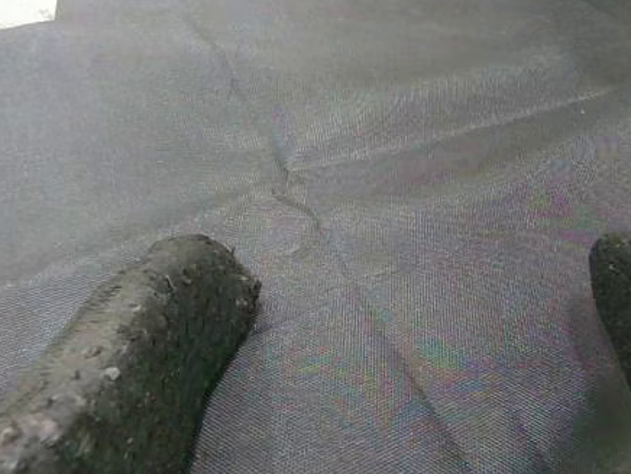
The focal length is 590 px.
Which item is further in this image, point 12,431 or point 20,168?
point 20,168

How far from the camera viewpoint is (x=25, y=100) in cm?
14.8

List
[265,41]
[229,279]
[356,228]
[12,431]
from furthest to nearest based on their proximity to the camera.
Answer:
[265,41] → [356,228] → [229,279] → [12,431]

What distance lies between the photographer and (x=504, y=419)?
102 millimetres

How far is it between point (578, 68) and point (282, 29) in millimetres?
88

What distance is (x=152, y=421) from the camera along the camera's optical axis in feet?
0.234

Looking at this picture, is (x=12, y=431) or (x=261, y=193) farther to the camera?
(x=261, y=193)

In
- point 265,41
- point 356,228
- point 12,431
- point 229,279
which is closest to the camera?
point 12,431

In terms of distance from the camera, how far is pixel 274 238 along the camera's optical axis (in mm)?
124

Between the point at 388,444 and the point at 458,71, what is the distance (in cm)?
10.7

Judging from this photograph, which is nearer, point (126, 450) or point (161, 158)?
point (126, 450)

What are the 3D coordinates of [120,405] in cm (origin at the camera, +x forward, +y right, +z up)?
(6.5, -2.0, -1.8)

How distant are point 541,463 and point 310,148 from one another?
8.3cm

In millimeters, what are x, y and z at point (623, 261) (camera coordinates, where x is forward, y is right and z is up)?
(87, 47, -4)

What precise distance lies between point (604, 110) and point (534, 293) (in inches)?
2.73

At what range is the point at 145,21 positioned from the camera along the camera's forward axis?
0.170 meters

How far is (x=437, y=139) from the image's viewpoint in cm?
14.5

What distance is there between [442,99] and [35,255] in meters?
0.103

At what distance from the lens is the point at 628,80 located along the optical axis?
16.3 cm

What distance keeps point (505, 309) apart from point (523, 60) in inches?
3.46

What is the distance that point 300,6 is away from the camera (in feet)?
0.583

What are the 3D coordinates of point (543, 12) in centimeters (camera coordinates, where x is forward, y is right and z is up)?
(18.2, 7.4, 7.3)

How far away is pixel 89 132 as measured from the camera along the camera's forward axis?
0.142 m
